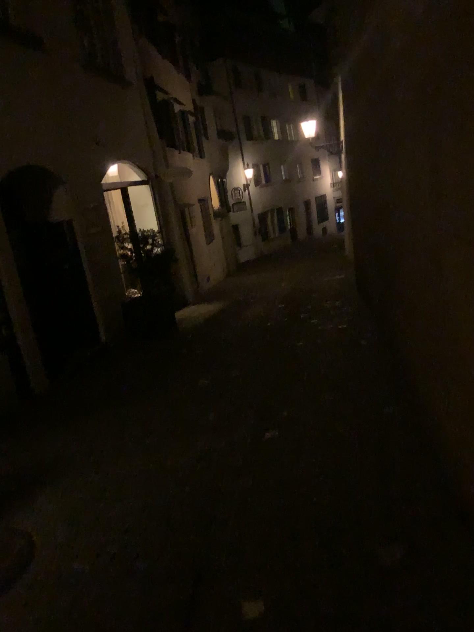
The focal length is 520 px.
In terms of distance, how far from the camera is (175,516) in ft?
9.16

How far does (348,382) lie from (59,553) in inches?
103

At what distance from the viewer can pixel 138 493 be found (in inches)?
121

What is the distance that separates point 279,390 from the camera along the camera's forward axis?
4.53m

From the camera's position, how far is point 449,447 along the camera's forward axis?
2.50m

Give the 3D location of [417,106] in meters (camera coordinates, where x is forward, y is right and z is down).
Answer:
(2.45, 0.85, -0.95)

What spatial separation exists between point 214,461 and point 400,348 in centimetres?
186

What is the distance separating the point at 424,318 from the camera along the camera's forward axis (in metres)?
2.76

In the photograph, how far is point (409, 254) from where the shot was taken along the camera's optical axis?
9.64ft

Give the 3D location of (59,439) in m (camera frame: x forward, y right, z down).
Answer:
(4.01, -1.35, 1.00)

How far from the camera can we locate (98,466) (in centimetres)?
348

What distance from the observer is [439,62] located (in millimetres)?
1962

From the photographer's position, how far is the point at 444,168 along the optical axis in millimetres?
2113

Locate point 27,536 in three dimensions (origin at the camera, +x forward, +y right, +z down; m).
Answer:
(2.80, -1.11, 1.21)
